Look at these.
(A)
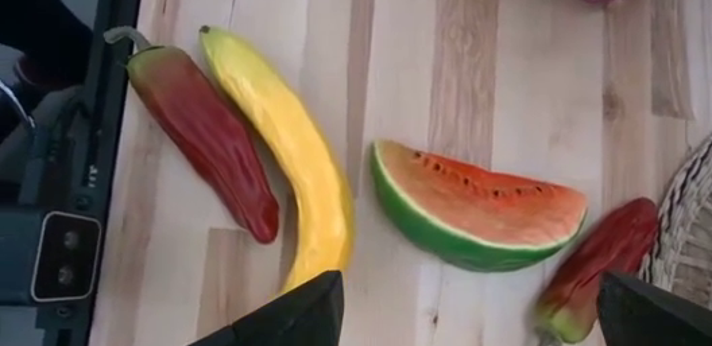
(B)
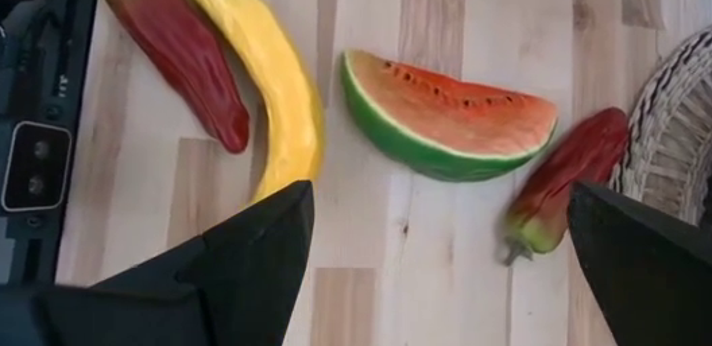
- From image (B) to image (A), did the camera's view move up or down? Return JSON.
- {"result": "up"}
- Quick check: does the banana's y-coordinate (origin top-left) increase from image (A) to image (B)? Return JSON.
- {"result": "no"}
